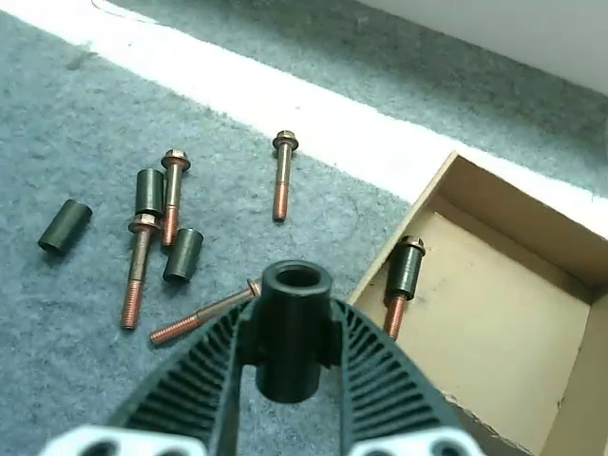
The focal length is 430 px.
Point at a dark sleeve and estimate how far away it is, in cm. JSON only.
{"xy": [292, 328], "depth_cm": 10.7}
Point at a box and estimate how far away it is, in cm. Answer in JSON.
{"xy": [494, 313], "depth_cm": 29.6}
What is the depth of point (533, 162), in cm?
37.4
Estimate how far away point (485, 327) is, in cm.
29.0
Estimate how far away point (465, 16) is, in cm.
42.7
